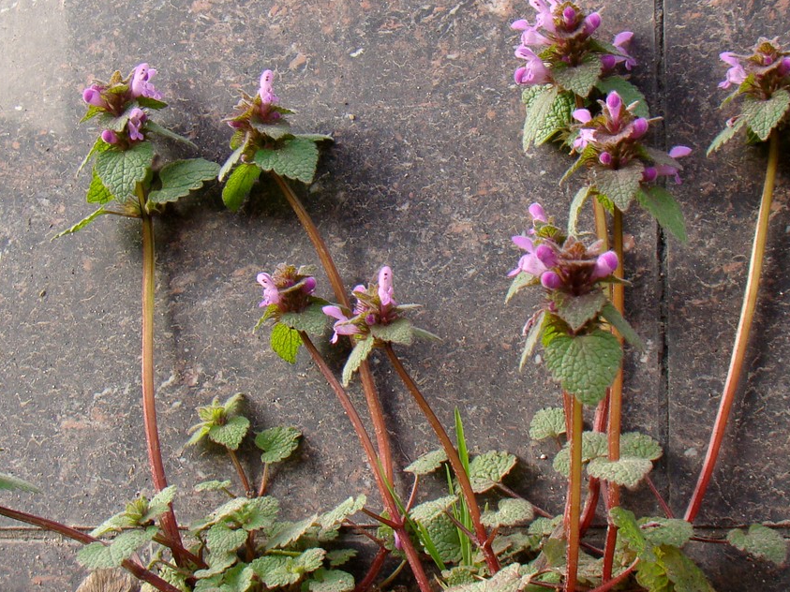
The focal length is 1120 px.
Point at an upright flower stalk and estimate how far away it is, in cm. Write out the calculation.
Location: (762, 122)
Endpoints: (691, 520), (782, 48)
Apparent size = √((782 − 691)² + (520 − 48)²) = 481 px
Physical size ≈ 11.9 cm
Distance from the camera = focal length × physical size ÷ apparent size = 1120 × 11.9 ÷ 481 = 27.7 cm
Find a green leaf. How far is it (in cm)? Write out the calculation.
Location: (584, 363)
Endpoints: (544, 355), (617, 371)
Apparent size = √((617 − 544)² + (371 − 355)²) = 75 px
Physical size ≈ 1.5 cm
Distance from the camera = focal length × physical size ÷ apparent size = 1120 × 1.5 ÷ 75 = 22.4 cm
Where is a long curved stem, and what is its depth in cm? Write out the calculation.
Location: (739, 334)
Endpoints: (693, 520), (777, 136)
Apparent size = √((777 − 693)² + (520 − 136)²) = 393 px
Physical size ≈ 9.9 cm
Distance from the camera = focal length × physical size ÷ apparent size = 1120 × 9.9 ÷ 393 = 28.2 cm
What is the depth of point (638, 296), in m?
0.298
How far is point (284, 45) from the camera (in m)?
0.342
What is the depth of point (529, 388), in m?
0.308
